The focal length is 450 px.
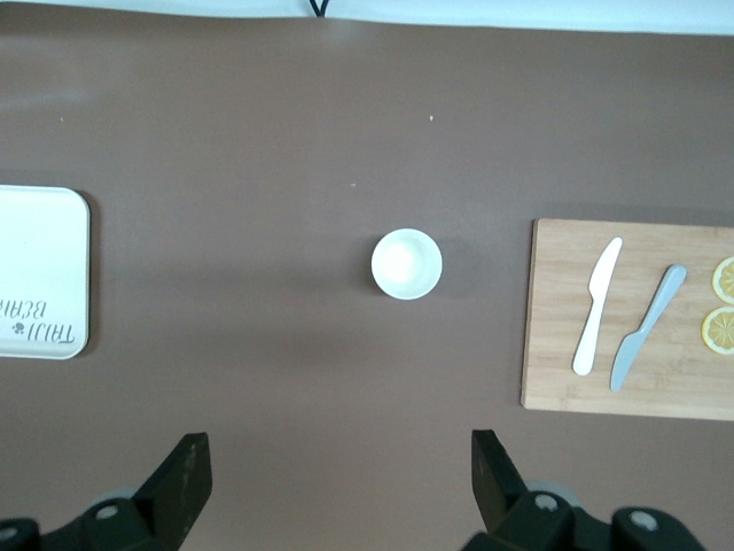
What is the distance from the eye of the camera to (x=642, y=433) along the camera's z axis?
22.14 inches

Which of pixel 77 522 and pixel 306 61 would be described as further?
pixel 306 61

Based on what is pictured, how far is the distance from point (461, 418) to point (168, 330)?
0.396 m

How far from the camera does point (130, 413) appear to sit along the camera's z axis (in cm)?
58.1

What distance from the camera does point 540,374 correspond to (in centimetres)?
55.1

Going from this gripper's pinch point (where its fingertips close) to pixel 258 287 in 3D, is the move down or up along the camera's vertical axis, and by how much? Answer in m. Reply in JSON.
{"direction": "up", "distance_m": 0.047}

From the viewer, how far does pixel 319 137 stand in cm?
55.6

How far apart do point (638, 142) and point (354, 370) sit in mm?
453

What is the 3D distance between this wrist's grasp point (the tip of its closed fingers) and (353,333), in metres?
0.404

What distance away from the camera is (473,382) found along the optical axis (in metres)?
0.566

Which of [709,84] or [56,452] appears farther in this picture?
[56,452]

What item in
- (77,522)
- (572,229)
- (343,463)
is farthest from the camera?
(343,463)

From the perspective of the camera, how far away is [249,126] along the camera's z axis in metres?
0.557

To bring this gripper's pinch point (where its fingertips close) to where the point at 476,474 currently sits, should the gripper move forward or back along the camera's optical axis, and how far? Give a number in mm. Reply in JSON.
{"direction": "back", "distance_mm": 25}

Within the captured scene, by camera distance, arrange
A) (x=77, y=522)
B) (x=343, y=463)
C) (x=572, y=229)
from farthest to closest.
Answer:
(x=343, y=463), (x=572, y=229), (x=77, y=522)

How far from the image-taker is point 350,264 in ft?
1.848

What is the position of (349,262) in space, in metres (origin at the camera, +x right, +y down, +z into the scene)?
(-0.026, -0.019, 0.563)

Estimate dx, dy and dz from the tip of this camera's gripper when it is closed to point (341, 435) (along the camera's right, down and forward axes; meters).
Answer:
(-0.026, 0.145, 0.411)

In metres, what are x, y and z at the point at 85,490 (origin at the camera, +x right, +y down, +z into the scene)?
(-0.381, 0.286, 0.589)

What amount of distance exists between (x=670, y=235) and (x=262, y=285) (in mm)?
508

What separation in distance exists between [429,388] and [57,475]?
510 millimetres

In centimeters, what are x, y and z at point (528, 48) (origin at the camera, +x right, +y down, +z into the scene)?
(19.5, -28.1, 54.2)

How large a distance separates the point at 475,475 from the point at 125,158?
586 millimetres

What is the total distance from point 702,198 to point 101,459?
84.3cm

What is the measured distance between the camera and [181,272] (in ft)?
1.868

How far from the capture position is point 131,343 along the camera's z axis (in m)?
0.576

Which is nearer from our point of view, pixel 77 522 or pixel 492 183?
pixel 77 522
